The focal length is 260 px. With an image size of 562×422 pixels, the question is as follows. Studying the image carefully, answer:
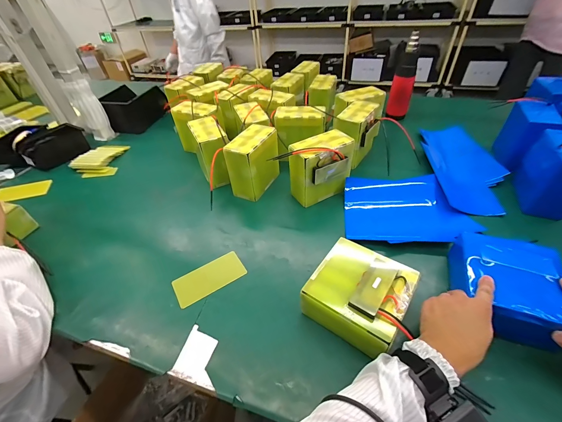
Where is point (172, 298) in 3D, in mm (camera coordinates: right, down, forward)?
(-208, 166, 501)

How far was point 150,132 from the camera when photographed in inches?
39.89

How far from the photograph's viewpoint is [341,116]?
69.5 centimetres

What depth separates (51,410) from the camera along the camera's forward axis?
24.68 inches

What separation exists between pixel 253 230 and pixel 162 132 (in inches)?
25.32

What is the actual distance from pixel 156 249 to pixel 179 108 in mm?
448

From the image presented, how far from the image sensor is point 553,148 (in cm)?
55.6

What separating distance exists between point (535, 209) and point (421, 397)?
731 mm

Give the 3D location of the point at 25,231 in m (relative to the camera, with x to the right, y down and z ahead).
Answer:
(-0.599, 0.048, 0.616)

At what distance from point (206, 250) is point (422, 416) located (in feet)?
1.501

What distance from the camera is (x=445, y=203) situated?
61.5 centimetres

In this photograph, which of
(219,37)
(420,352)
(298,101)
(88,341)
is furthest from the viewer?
(219,37)

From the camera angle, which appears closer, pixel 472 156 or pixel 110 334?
pixel 110 334

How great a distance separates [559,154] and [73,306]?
1.000 meters

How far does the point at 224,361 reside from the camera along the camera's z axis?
1.343ft

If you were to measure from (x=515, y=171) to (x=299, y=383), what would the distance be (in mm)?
759

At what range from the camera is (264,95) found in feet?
2.727

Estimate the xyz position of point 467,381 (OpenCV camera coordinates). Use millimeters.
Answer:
(259, 237, 366)

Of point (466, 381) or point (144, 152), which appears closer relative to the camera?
point (466, 381)

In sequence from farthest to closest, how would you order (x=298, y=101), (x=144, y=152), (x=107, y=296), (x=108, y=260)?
(x=298, y=101) → (x=144, y=152) → (x=108, y=260) → (x=107, y=296)

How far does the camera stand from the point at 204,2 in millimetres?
1415

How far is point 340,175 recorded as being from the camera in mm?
646
